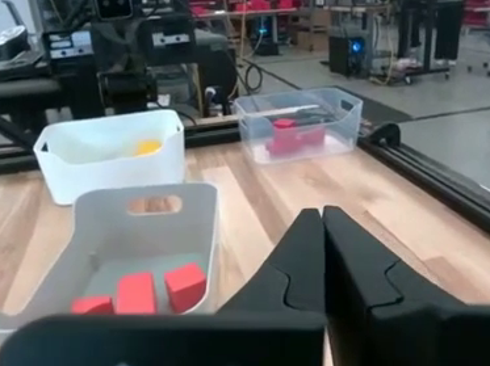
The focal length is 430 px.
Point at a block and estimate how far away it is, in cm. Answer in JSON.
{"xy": [135, 285], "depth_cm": 35.4}
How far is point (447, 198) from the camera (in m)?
0.524
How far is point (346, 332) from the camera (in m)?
0.075
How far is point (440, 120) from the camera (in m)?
3.526
